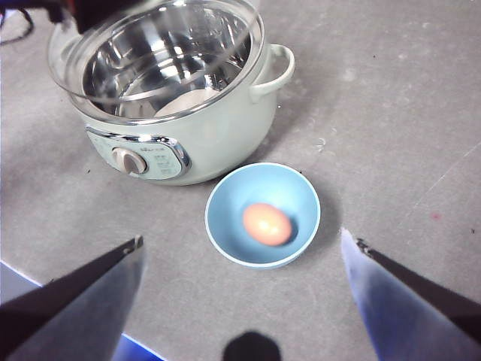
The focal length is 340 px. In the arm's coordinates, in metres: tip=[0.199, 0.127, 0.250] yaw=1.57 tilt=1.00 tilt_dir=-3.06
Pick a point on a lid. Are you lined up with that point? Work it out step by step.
Lid: pixel (161, 58)
Spot straight below the gripper: (274, 352)
Offset right in the image ≈ -0.142 m
Offset up in the image ≈ 0.372 m
Image right, in the arm's axes = (cos(yaw), sin(yaw)) = (cos(1.57), sin(1.57)) = (0.001, 1.000)
Image up, in the arm's axes = (-sin(yaw), cos(yaw)) = (-1.000, 0.001)
Move = offset right × image right + offset up × image up = -0.142 × (0.001, 1.000) + 0.372 × (-1.000, 0.001) = (-0.372, -0.142) m
New position = tip + move = (0.199, 0.127) + (-0.372, -0.142) = (-0.173, -0.015) m
Distance to move = √((-0.372)² + (-0.142)²) = 0.398 m
Lined up (within 0.02 m)? 0.398 ≥ 0.02, so no
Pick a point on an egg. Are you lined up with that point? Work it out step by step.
Egg: pixel (266, 223)
Spot straight below the gripper: (274, 352)
Offset right in the image ≈ -0.002 m
Offset up in the image ≈ 0.118 m
Image right, in the arm's axes = (cos(yaw), sin(yaw)) = (cos(1.57), sin(1.57)) = (0.001, 1.000)
Image up, in the arm's axes = (-sin(yaw), cos(yaw)) = (-1.000, 0.001)
Move = offset right × image right + offset up × image up = -0.002 × (0.001, 1.000) + 0.118 × (-1.000, 0.001) = (-0.118, -0.002) m
New position = tip + move = (0.199, 0.127) + (-0.118, -0.002) = (0.081, 0.125) m
Distance to move = √((-0.118)² + (-0.002)²) = 0.118 m
Lined up (within 0.02 m)? 0.118 ≥ 0.02, so no
